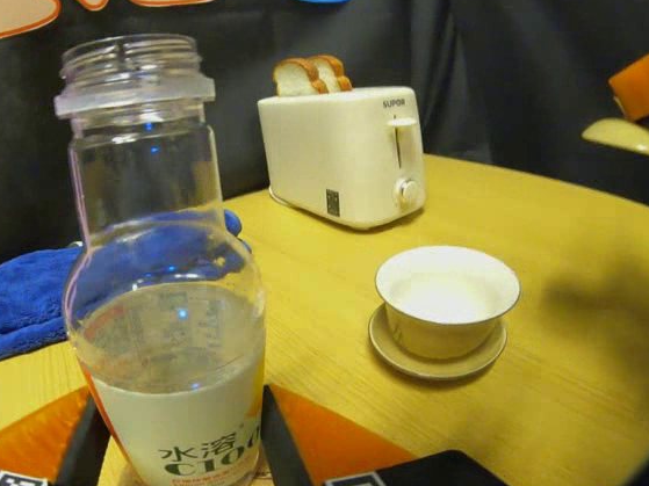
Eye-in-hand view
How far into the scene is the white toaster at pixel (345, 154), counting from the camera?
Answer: 0.36m
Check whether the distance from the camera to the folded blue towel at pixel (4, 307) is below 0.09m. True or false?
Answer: False
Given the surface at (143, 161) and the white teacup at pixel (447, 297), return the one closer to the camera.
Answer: The surface at (143, 161)
